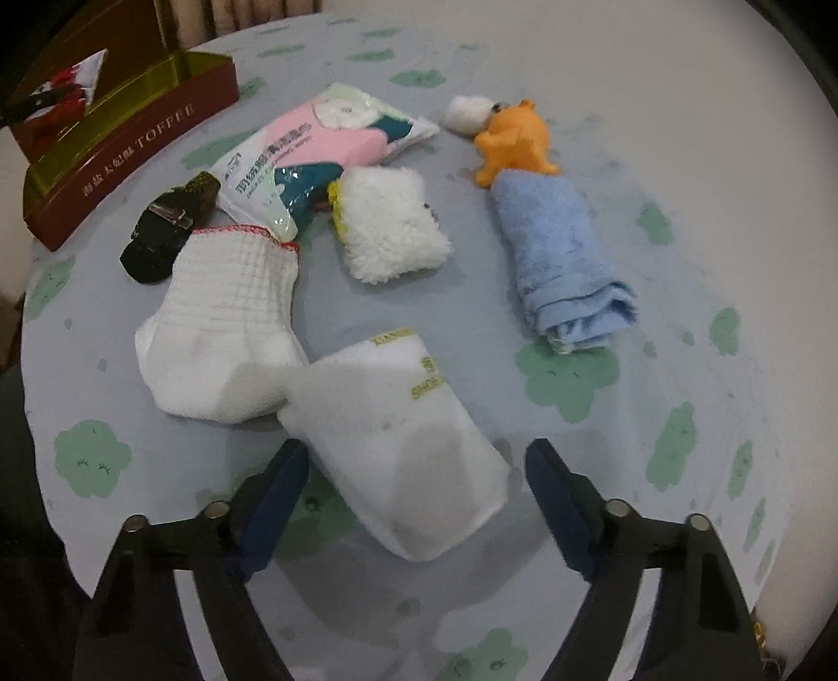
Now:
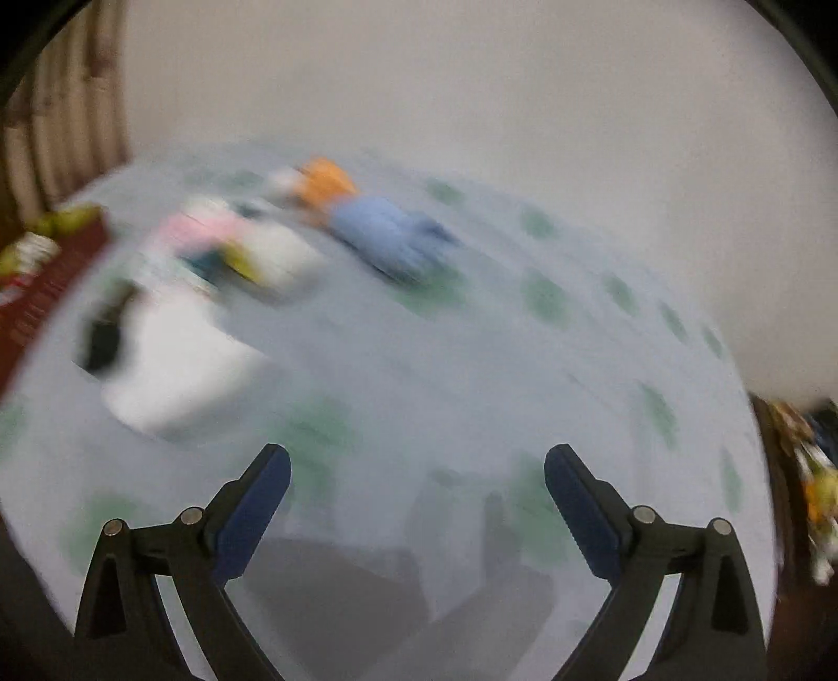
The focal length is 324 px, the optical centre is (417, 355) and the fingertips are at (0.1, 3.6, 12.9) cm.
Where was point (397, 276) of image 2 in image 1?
[535, 327]
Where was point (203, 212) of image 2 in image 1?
[337, 117]
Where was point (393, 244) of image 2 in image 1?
[555, 283]
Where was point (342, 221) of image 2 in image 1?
[509, 193]
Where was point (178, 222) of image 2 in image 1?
[298, 118]
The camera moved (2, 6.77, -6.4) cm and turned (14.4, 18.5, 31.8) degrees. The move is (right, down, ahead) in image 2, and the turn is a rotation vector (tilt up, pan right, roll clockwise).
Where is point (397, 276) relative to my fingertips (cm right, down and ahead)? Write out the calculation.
In image 1: (535, 327)
Lens distortion: small
Corrected for the turn = (535, 327) rotated by (-14.4, -18.5, -31.8) degrees = (421, 378)
Disparity in y = 378 - 276 = 102 px
Pixels from centre = 378 - 355 = 23 px
Depth = (focal length * move down - pixels from centre * move ahead) / disparity = (324 * 6.77 - 23 * (-6.4)) / 102 = (2193.48 - (-147.2)) / 102 = 2340.68 / 102 = 22.9 cm
Right of the camera = (x - centre x) * depth / focal length = (397 - 417) * 22.9 / 324 = -1.4 cm
Down from the camera = (y - centre y) * depth / focal length = (276 - 355) * 22.9 / 324 = -5.6 cm
Offset = (right, down, depth) - fingertips = (-1.4, -5.6, 22.9) - (0.1, 3.6, 12.9) = (-1.5, -9.2, 10.0) cm
Between the fingers? no
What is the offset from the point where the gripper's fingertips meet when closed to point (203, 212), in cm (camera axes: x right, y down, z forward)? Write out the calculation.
In image 1: (337, 117)
Lens distortion: too large to triangulate
Depth by eye: about 20.7 cm
Right of the camera: about -17.9 cm
Down from the camera: about -12.0 cm
Offset = (right, down, depth) - fingertips = (-17.9, -12.0, 20.7) - (0.1, 3.6, 12.9) = (-18.0, -15.6, 7.8) cm
Between the fingers? no
